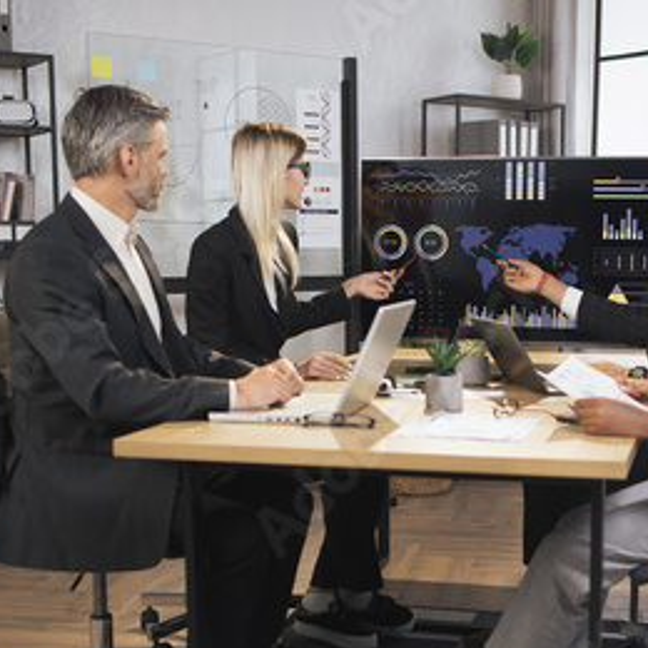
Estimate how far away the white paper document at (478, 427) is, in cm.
240.4
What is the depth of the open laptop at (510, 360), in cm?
308.8
